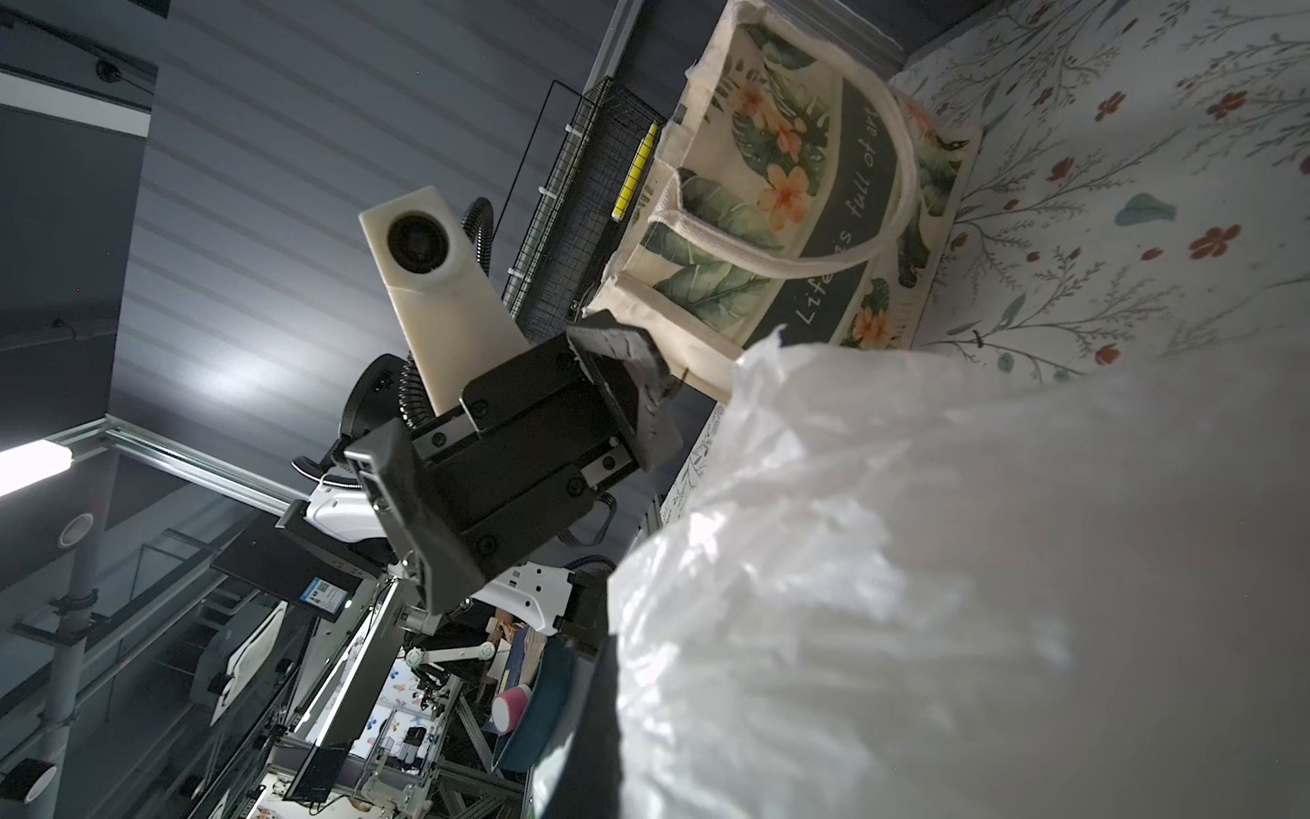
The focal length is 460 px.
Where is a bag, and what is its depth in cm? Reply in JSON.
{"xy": [798, 200], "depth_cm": 32.8}
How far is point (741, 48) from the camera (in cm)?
32.1
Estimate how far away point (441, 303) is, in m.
0.189
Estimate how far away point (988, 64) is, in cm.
44.3
